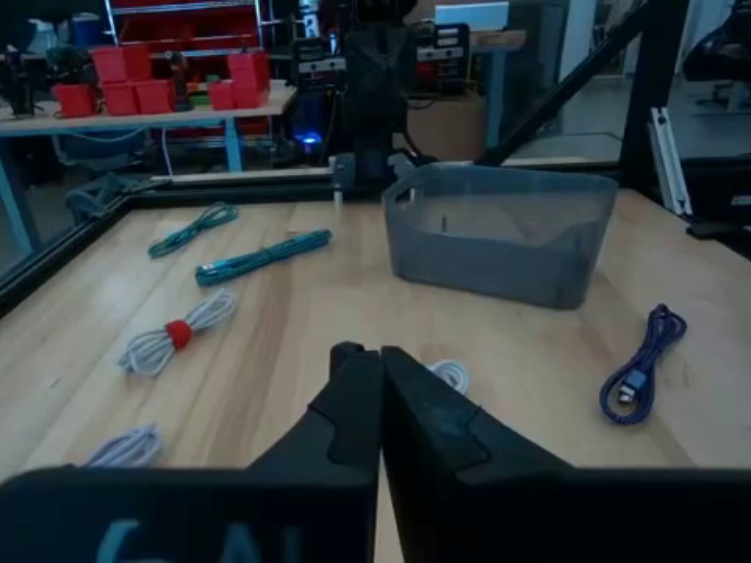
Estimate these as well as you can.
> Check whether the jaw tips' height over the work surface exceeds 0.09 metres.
Yes.
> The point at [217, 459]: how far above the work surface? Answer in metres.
~0.000 metres.
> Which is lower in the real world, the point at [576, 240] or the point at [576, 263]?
The point at [576, 263].
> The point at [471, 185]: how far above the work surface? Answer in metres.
~0.067 metres.
